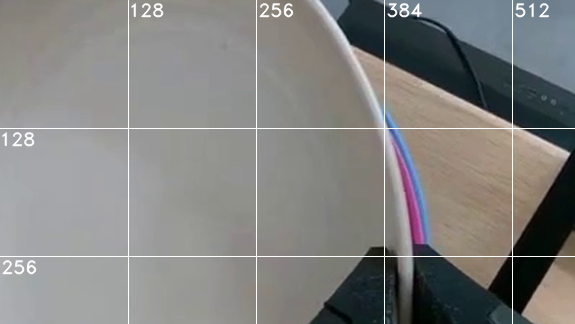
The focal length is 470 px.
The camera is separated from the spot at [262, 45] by 14.7 centimeters.
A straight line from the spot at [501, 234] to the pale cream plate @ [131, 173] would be 13.8 centimeters long.
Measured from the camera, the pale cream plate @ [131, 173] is 18.5 centimeters away.
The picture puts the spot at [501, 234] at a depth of 15.8 centimeters.
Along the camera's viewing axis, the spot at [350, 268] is 12.9 centimeters out.
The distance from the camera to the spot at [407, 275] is 8.9 centimeters.
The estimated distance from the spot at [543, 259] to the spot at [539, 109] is 60.3 centimeters.
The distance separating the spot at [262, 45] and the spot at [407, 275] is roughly 8.7 centimeters.
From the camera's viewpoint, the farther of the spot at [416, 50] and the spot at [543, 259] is the spot at [416, 50].
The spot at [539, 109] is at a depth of 64.4 centimeters.
